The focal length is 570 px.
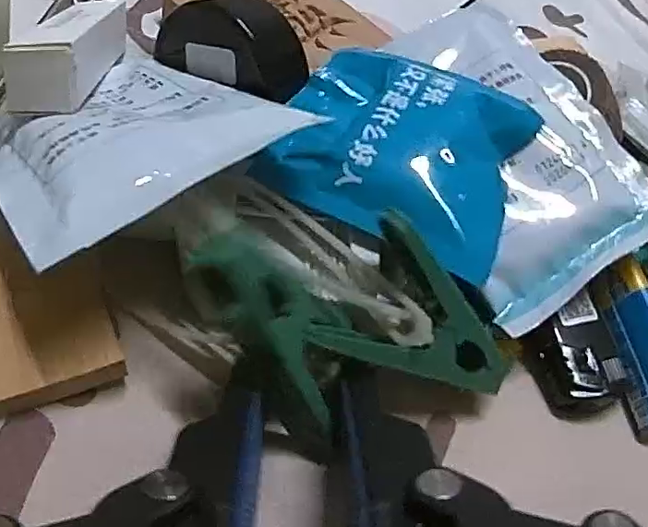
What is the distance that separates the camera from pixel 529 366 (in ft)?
0.471

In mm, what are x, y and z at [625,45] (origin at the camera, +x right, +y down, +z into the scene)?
(172, -120, 270)

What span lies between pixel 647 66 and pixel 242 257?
0.900 ft

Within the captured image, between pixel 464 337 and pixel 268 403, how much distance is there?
0.044 meters

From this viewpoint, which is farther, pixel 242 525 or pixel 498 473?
pixel 498 473

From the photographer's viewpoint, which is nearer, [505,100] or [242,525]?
[242,525]

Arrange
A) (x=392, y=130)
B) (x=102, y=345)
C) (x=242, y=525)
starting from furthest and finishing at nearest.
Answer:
1. (x=392, y=130)
2. (x=102, y=345)
3. (x=242, y=525)

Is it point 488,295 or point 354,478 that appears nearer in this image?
point 354,478

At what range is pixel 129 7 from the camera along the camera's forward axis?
19.3 centimetres

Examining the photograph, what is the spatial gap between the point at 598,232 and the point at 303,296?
0.281ft

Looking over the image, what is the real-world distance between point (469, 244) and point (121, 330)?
0.080 meters

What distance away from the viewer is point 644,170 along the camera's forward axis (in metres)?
0.158

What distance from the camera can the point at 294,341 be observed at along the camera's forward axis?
0.102m

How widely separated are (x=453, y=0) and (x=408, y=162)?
0.554ft

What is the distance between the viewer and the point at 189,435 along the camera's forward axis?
0.094m

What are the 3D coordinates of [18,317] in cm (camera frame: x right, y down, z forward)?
(-6.4, 1.2, 10.8)

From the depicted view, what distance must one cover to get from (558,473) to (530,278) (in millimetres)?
50

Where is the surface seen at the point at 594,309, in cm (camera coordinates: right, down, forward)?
(7.5, 1.4, 14.5)

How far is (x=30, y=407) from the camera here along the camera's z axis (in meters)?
0.103

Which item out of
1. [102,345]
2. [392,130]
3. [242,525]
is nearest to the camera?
[242,525]

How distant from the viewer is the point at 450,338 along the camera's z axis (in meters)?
0.118

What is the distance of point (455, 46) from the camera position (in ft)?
0.547

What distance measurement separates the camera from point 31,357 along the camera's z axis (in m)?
0.104
